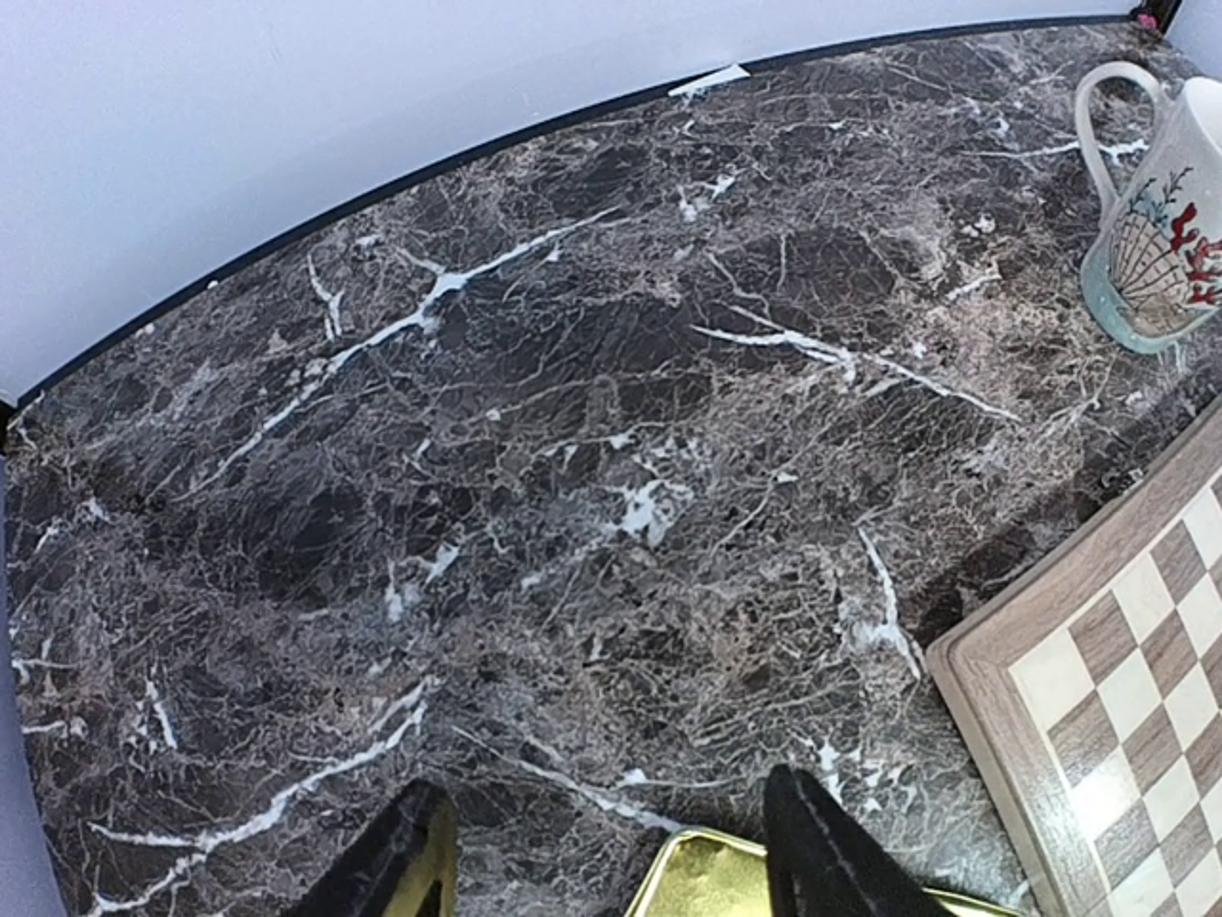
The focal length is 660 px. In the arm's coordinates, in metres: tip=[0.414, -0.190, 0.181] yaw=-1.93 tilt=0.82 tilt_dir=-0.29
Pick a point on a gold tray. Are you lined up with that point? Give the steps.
Gold tray: pixel (711, 874)
Where the gripper would land if lowered straight down: (639, 754)
Gap right in the picture ≈ 0.028 m
Gap up in the picture ≈ -0.052 m
Picture right, in the arm's axes = (cos(yaw), sin(yaw)) = (cos(-1.93), sin(-1.93)) = (-0.352, -0.936)
Picture up, in the arm's axes = (-sin(yaw), cos(yaw)) = (0.936, -0.352)
Move = gap right × picture right + gap up × picture up = 0.028 × (-0.352, -0.936) + (-0.052) × (0.936, -0.352) = (-0.059, -0.008) m
New position = tip + move = (0.414, -0.190) + (-0.059, -0.008) = (0.355, -0.198) m
Length of the move = √((-0.059)² + (-0.008)²) = 0.060 m
Lined up (within 0.02 m)? 0.060 ≥ 0.02, so no
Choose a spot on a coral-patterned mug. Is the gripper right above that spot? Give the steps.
Coral-patterned mug: pixel (1152, 268)
Where the gripper would land if lowered straight down: (639, 754)
Gap right in the picture ≈ 0.268 m
Gap up in the picture ≈ 0.189 m
Picture right, in the arm's axes = (cos(yaw), sin(yaw)) = (cos(-1.93), sin(-1.93)) = (-0.352, -0.936)
Picture up, in the arm's axes = (-sin(yaw), cos(yaw)) = (0.936, -0.352)
Move = gap right × picture right + gap up × picture up = 0.268 × (-0.352, -0.936) + 0.189 × (0.936, -0.352) = (0.083, -0.317) m
New position = tip + move = (0.414, -0.190) + (0.083, -0.317) = (0.497, -0.507) m
Length of the move = √(0.083² + (-0.317)²) = 0.328 m
Lined up (within 0.02 m)? 0.328 ≥ 0.02, so no
